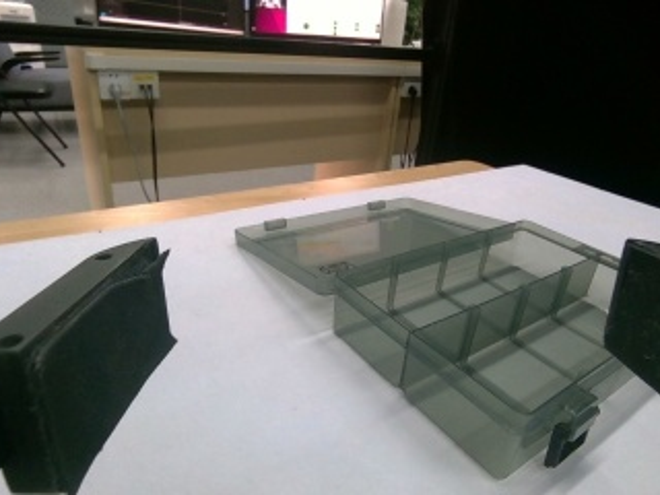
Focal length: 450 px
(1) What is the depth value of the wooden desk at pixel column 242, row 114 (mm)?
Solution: 1570
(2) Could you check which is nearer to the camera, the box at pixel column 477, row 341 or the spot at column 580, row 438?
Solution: spot at column 580, row 438
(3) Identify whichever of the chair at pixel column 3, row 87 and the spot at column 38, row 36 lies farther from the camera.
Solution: chair at pixel column 3, row 87
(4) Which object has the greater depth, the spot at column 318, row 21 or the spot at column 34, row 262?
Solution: spot at column 318, row 21
